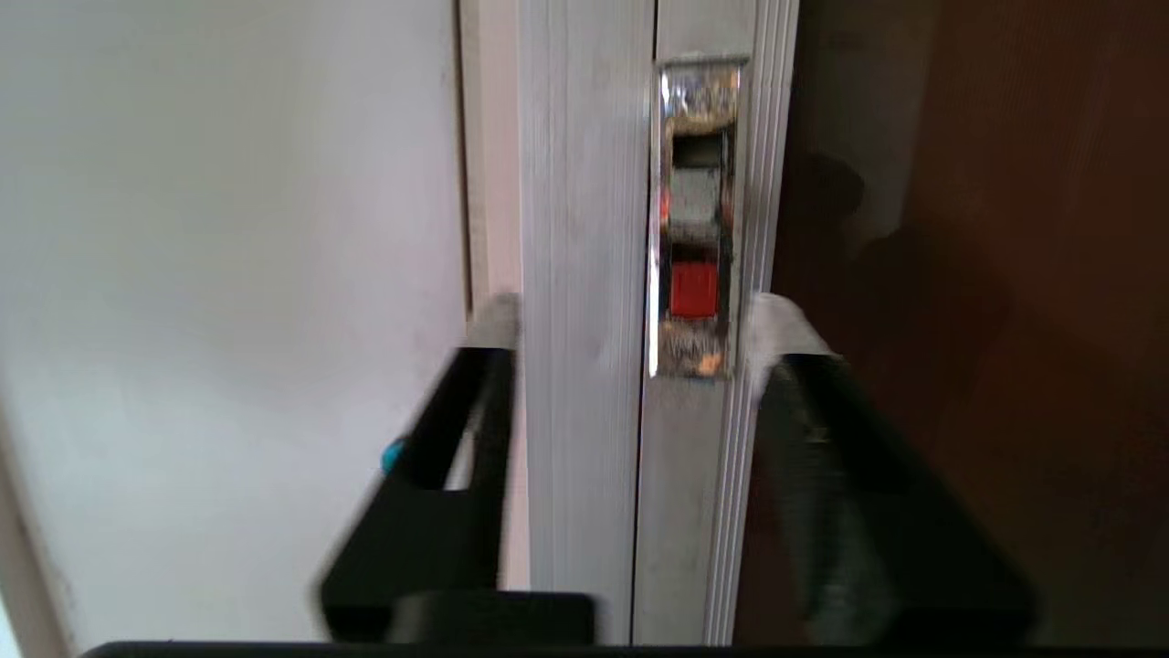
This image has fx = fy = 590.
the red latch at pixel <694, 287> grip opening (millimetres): 11
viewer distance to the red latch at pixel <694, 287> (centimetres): 13.6
